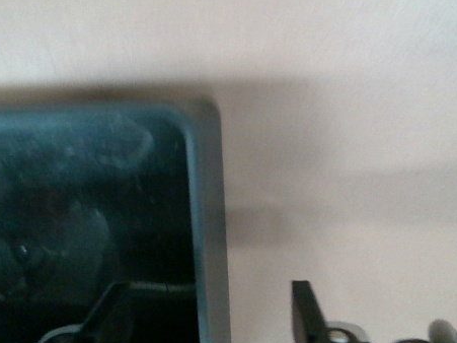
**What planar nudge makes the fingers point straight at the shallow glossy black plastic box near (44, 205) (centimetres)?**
11.6 cm to the left, 1.4 cm up

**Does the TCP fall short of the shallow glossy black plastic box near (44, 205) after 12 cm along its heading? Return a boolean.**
False

